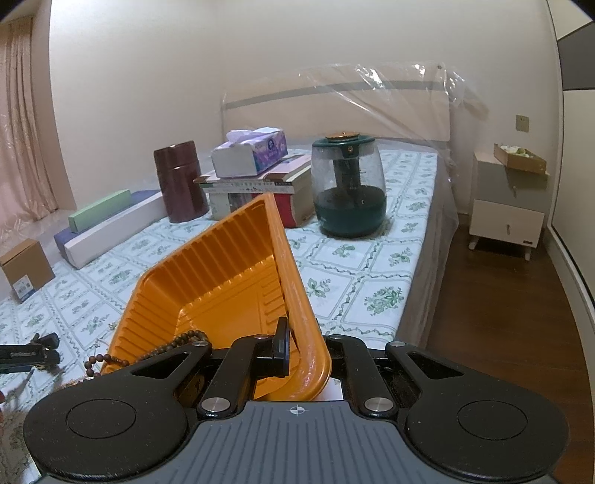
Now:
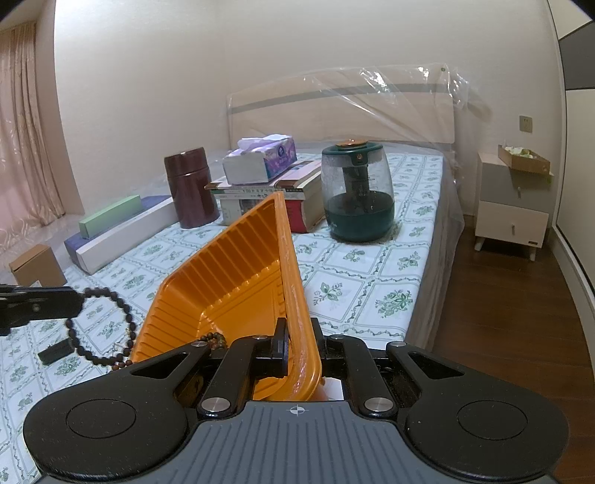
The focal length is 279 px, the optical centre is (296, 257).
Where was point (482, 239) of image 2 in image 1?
[476, 238]
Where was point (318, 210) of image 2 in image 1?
[308, 205]
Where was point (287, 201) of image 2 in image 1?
[276, 195]
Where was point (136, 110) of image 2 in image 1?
[130, 104]
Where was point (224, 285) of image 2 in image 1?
[206, 283]
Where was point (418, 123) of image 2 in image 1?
[413, 121]
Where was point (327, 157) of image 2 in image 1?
[317, 149]
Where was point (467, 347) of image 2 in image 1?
[460, 347]
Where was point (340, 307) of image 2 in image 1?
[328, 304]
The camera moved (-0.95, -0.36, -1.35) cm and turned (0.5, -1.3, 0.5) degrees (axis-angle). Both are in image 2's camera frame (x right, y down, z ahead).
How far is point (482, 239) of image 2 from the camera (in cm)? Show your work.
Match in image 1: (476, 238)
Lens distortion: too large to triangulate
Depth ≈ 122.3 cm
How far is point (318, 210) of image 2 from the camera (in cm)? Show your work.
Match in image 1: (308, 205)
Lens distortion: small
Corrected for the turn = (308, 205) rotated by (-0.5, 1.3, -0.5) degrees = (314, 207)
Shift in x = 314 - 318 = -4 px, too small to triangulate
Depth ≈ 54.2 cm
